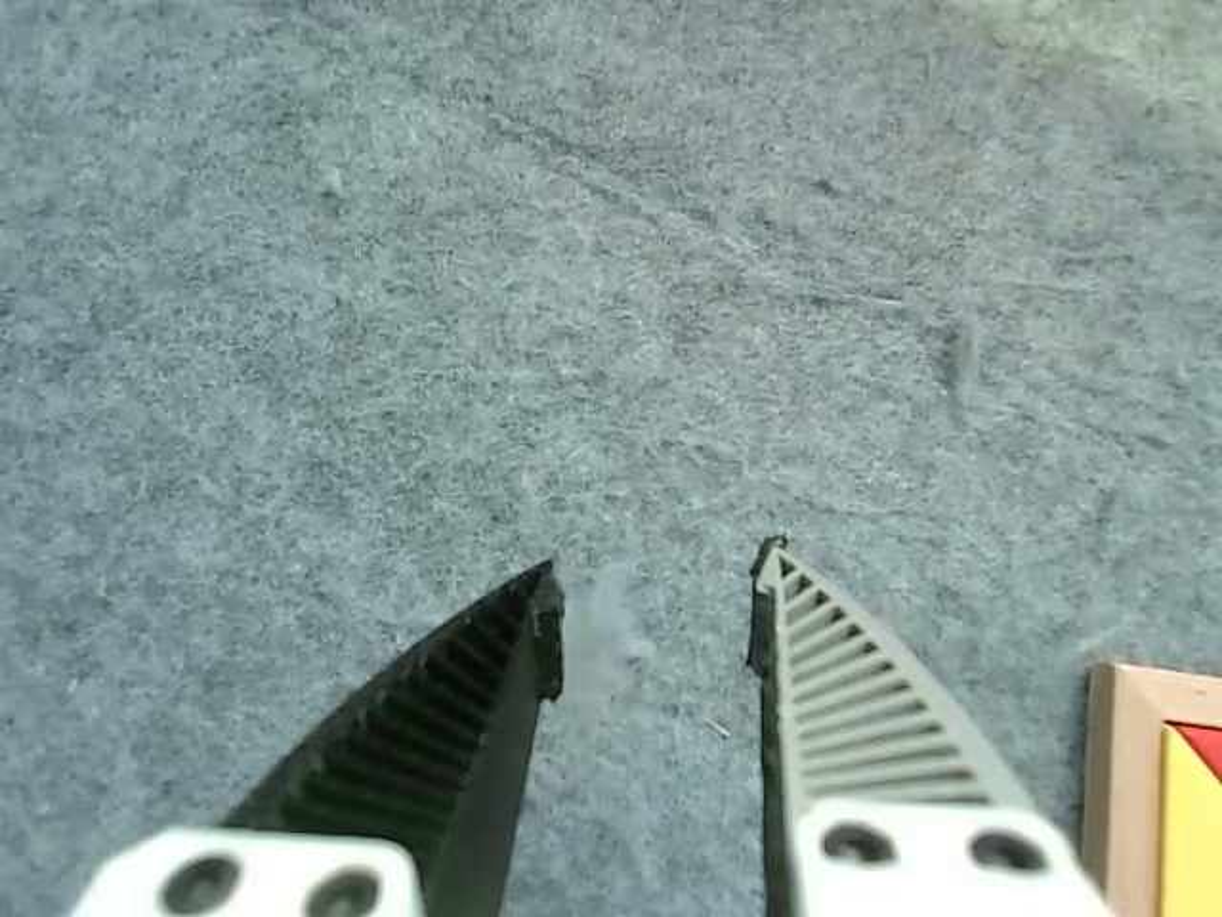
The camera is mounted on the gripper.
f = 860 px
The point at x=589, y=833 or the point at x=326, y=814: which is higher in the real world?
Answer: The point at x=326, y=814.
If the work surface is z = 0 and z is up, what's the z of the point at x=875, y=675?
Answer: About 2.8 inches.
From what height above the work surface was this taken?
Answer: About 6.9 inches.
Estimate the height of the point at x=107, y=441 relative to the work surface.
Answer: About 0.0 inches.
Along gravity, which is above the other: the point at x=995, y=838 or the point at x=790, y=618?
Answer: The point at x=995, y=838.
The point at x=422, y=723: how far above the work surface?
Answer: About 2.9 inches.
